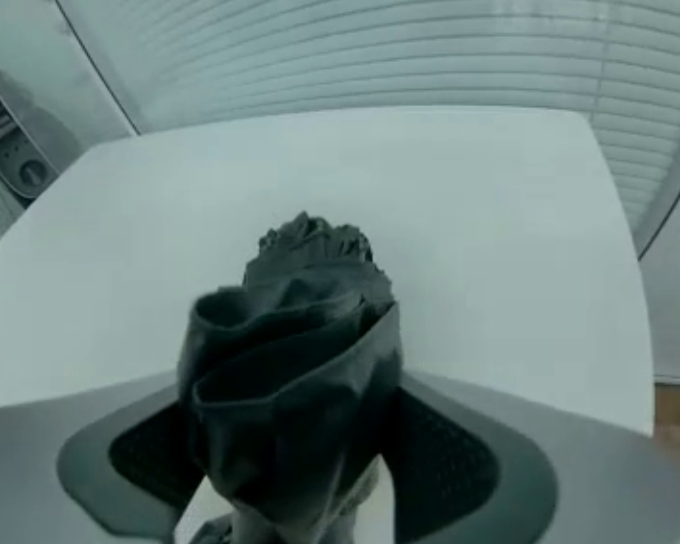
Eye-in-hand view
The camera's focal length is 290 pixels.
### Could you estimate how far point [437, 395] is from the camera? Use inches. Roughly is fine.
3 inches.

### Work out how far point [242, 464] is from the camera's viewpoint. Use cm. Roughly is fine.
7 centimetres.

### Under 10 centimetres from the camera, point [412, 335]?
No.

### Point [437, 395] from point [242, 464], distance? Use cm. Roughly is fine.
6 centimetres.

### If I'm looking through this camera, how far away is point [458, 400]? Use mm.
81 millimetres.

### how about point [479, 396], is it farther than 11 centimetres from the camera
No.

